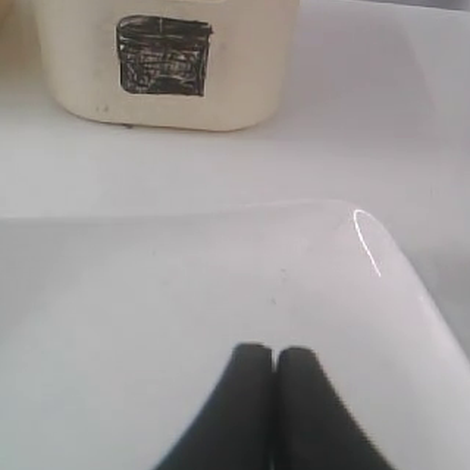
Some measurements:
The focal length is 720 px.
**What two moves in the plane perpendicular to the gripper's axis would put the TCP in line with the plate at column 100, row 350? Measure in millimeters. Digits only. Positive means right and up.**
(-78, -109)

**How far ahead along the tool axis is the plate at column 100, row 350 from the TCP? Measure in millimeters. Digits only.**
192

